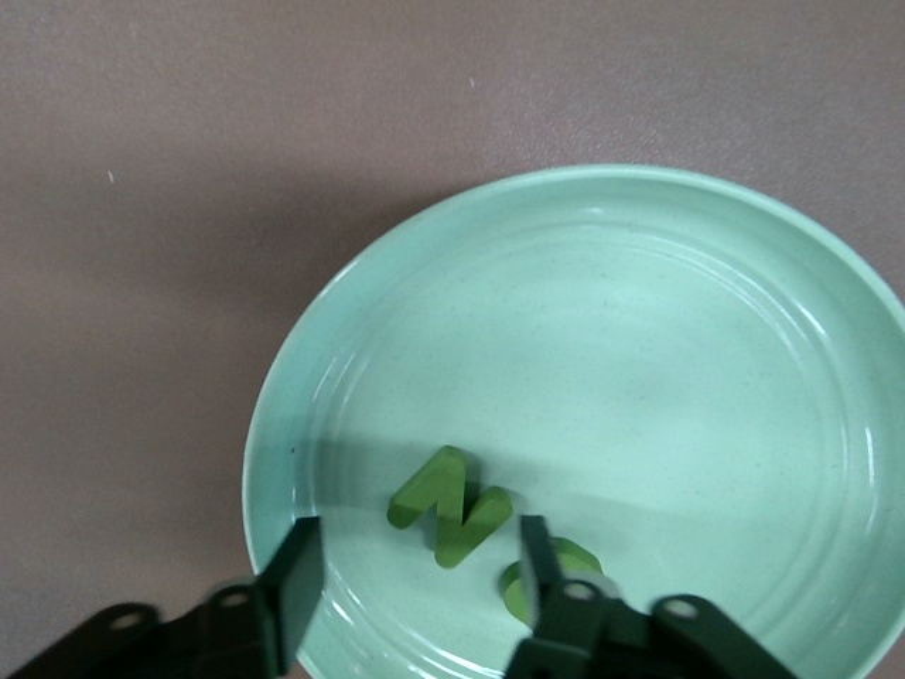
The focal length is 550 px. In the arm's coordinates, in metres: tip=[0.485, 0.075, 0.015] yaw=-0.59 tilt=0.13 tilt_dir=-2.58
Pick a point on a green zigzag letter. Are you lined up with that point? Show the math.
Green zigzag letter: pixel (451, 505)
Where the gripper would land: (422, 524)
Error right in the image ≈ 0.009 m
Error up in the image ≈ 0.006 m
Image right, in the arm's axes = (cos(yaw), sin(yaw)) = (cos(-0.59), sin(-0.59)) = (0.831, -0.556)
Image up, in the arm's axes = (-sin(yaw), cos(yaw)) = (0.556, 0.831)
Move = error right × image right + error up × image up = 0.009 × (0.831, -0.556) + 0.006 × (0.556, 0.831) = (0.011, 0.000) m
New position = tip + move = (0.485, 0.075) + (0.011, 0.000) = (0.496, 0.075) m
Length of the move = √(0.011² + 0.000²) = 0.011 m
Lined up (within 0.02 m)? 0.011 < 0.02, so yes
